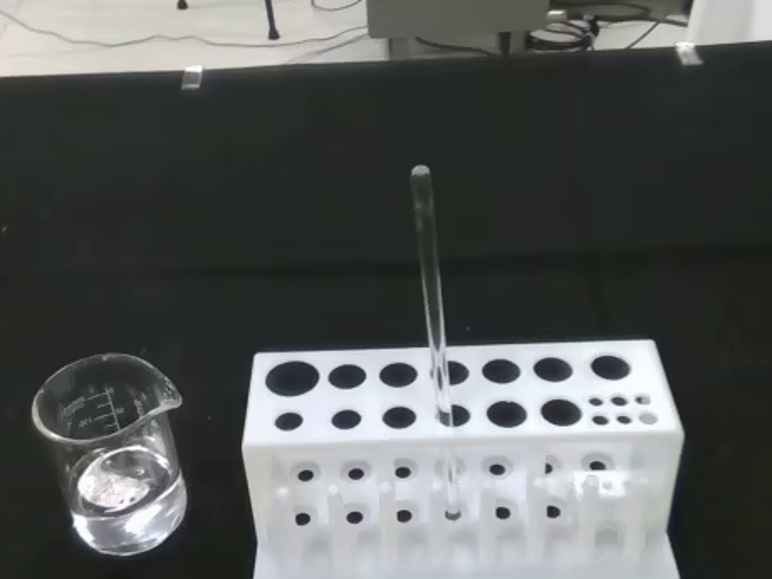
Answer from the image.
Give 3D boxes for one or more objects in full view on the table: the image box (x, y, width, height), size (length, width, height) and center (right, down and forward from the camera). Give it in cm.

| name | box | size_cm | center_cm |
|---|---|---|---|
| glass beaker | [32, 354, 154, 202] | [7.1, 6.9, 9.9] | [-15.1, 9.6, 58.1] |

